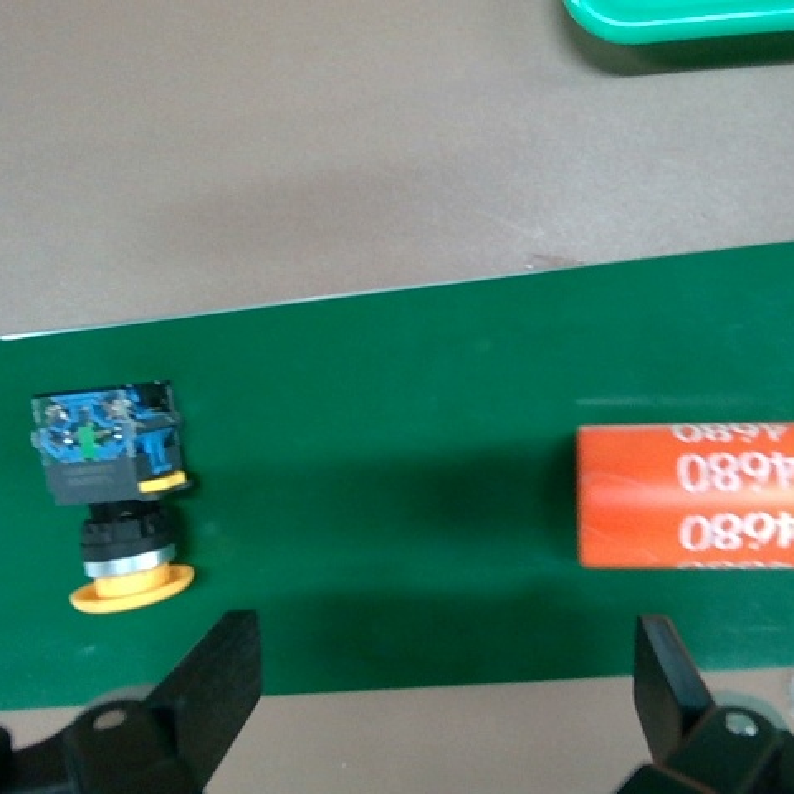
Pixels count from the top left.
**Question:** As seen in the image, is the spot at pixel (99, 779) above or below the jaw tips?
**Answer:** The spot at pixel (99, 779) appears below the jaw tips in the image.

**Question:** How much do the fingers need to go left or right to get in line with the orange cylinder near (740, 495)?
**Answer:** Just about 8.3 centimetres right.

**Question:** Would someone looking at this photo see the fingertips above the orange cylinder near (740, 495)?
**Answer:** No.

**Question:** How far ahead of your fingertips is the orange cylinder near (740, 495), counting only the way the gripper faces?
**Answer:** Still 2.8 centimetres.

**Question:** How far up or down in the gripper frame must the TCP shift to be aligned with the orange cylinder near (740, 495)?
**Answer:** Move the gripper 2.8 centimetres up.

